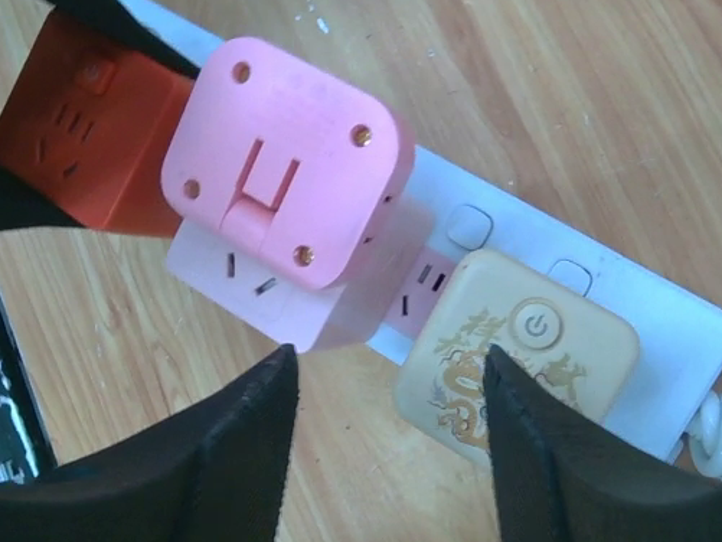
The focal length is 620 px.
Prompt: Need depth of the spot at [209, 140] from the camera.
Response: 7.1 inches

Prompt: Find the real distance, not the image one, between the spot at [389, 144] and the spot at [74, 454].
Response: 9.7 inches

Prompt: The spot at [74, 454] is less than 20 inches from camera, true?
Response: Yep

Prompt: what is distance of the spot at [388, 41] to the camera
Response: 11.1 inches

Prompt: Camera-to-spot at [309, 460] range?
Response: 11.0 inches

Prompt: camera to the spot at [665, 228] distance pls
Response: 9.5 inches

